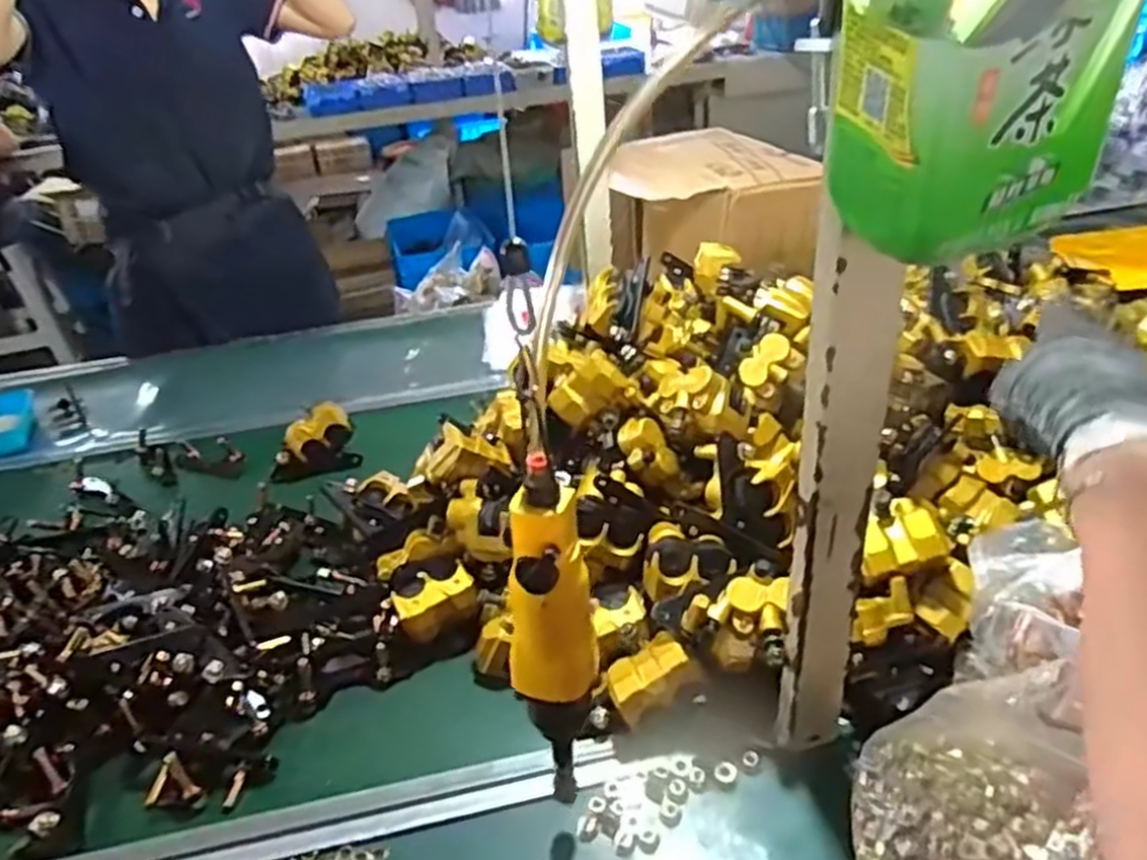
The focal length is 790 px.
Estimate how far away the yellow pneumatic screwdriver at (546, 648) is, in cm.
47.7
